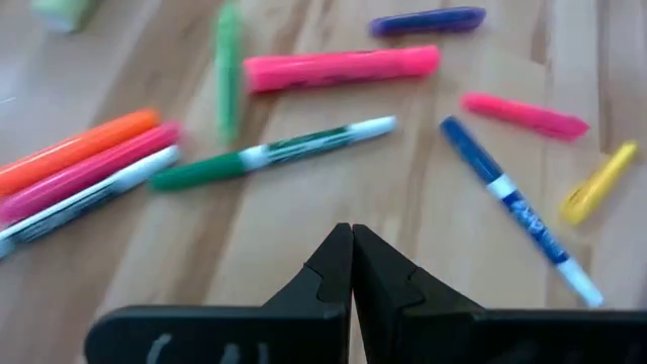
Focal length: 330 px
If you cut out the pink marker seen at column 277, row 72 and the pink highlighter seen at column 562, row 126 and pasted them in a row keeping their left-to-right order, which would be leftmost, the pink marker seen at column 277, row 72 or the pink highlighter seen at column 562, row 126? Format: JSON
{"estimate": "the pink marker"}

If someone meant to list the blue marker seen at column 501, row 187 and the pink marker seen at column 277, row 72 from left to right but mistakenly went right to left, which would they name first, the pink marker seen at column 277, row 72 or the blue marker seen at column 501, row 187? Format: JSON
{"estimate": "the blue marker"}

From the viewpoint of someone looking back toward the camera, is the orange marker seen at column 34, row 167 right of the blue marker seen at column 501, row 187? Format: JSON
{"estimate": "yes"}

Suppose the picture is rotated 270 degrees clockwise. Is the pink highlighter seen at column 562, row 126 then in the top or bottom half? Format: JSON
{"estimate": "top"}

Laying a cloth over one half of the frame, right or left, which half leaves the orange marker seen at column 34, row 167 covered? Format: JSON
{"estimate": "left"}

